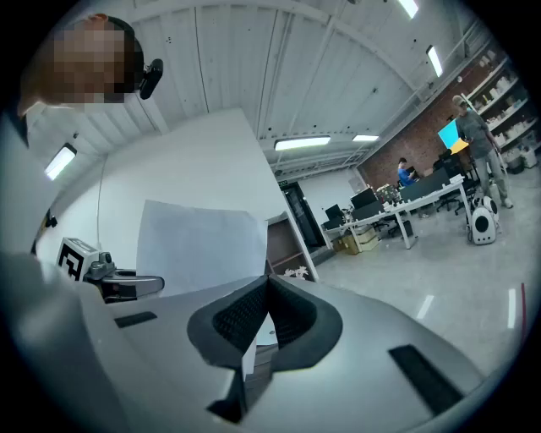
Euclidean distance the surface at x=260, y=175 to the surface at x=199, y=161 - 0.620 metres.
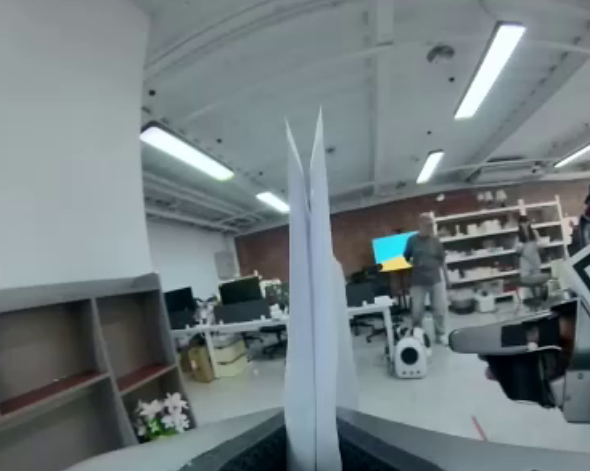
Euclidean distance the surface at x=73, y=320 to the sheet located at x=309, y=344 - 0.820 metres.
